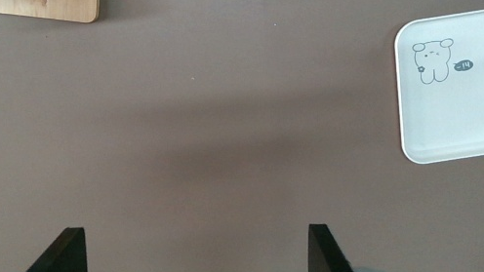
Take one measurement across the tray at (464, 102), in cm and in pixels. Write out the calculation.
Actual size ≈ 21.5 cm
Opposite edges: (462, 14), (473, 155)
Size in the image = √((473 − 462)² + (155 − 14)²) = 141 px
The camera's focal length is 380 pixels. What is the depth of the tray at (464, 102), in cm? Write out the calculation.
Distance from the camera = focal length × actual size ÷ size in the image = 380 × 21.5 ÷ 141 = 57.9 cm
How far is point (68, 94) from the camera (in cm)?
56.0
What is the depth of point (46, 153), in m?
0.577
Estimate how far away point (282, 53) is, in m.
0.549
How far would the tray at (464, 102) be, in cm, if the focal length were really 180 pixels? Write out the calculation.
Distance from the camera = focal length × actual size ÷ size in the image = 180 × 21.5 ÷ 141 = 27.4 cm
